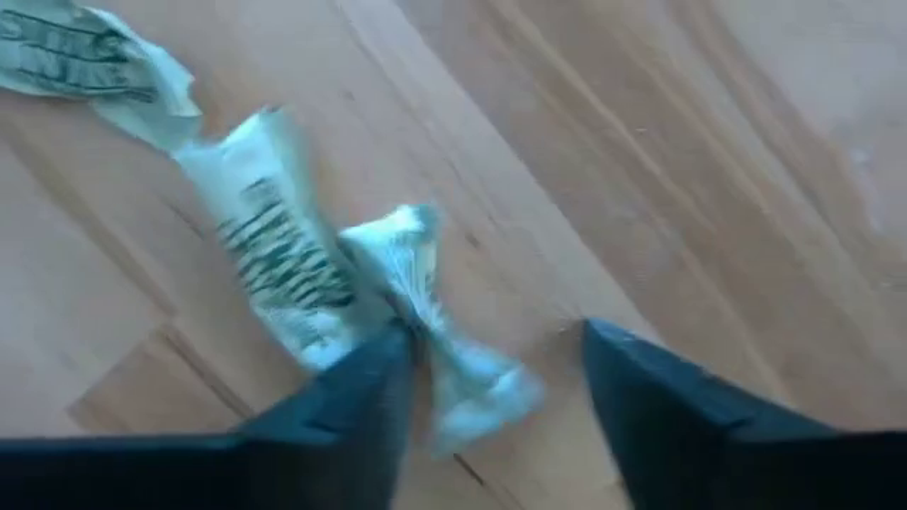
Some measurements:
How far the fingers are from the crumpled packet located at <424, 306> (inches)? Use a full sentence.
The Euclidean distance from the gripper fingertips to the crumpled packet located at <424, 306> is 0.8 in.
